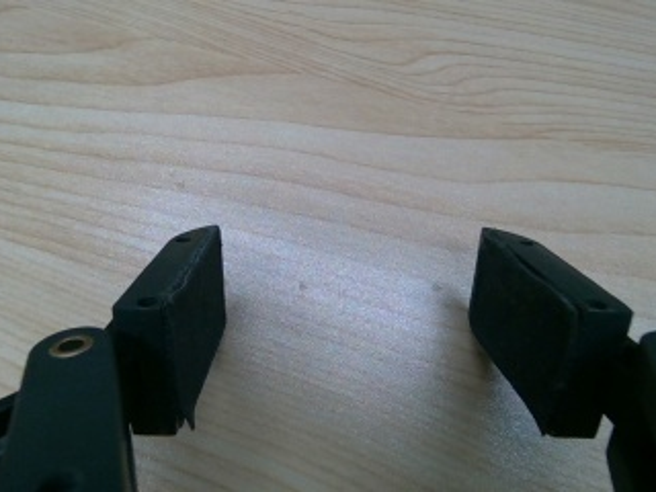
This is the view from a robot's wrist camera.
Query: What depth would a depth sensor at the camera report for pixel [275, 142]? Tell me briefly.
Result: It's 13.3 centimetres away.
Query: How far back from the lens is pixel [222, 105]? Tell me briefly.
Result: 13.9 centimetres from the camera.
Query: Not the pixel distance, the real one: how far is pixel [11, 281] from pixel [199, 288]? Tell me briefly.
Result: 6.5 centimetres or so.
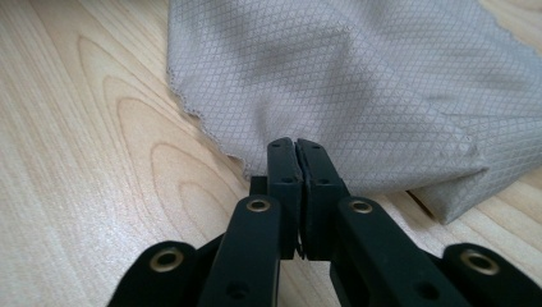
Query: What depth would a depth sensor at the camera report for pixel [467, 197]? Tell me briefly.
Result: It's 9.1 centimetres away.
Query: How far back from the lens is pixel [44, 154]? Tell me briefly.
Result: 11.4 centimetres from the camera.
Query: Not the pixel distance, the real one: how far is pixel [504, 166] from pixel [44, 154]? Tell me briefly.
Result: 17.4 centimetres or so.
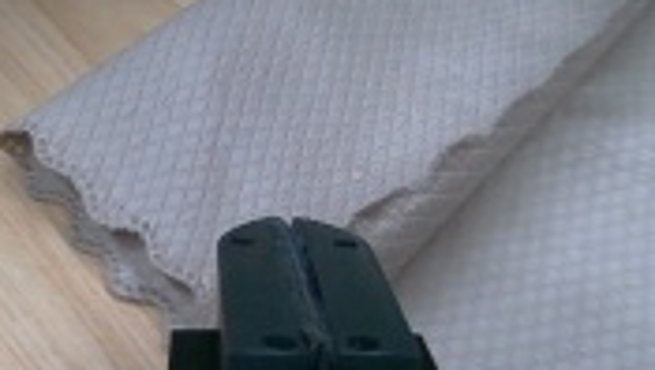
Query: What depth would a depth sensor at the camera report for pixel [65, 42]? Tell me briefly.
Result: It's 16.7 centimetres away.
Query: How far back from the lens is pixel [544, 20]? Tell me briefly.
Result: 17.4 centimetres from the camera.
Query: Not the pixel distance, the real one: how far is pixel [87, 334] from pixel [582, 16]? Tell me briefly.
Result: 11.6 centimetres or so.
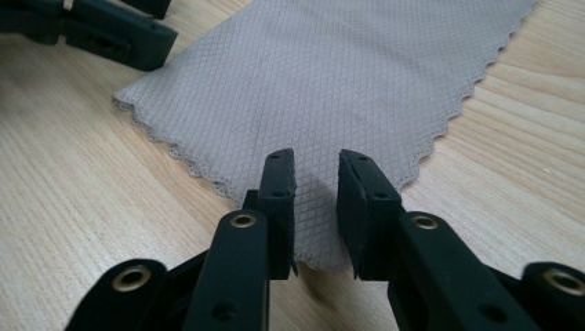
Query: What depth would a depth sensor at the camera report for pixel [555, 111]? Tell me briefly.
Result: It's 13.1 centimetres away.
Query: How far back from the lens is pixel [345, 94]? Tell me briefly.
Result: 13.9 centimetres from the camera.
Query: Not the pixel distance, the real one: how far is pixel [387, 207] from pixel [507, 106]? Tell me briefly.
Result: 10.5 centimetres or so.
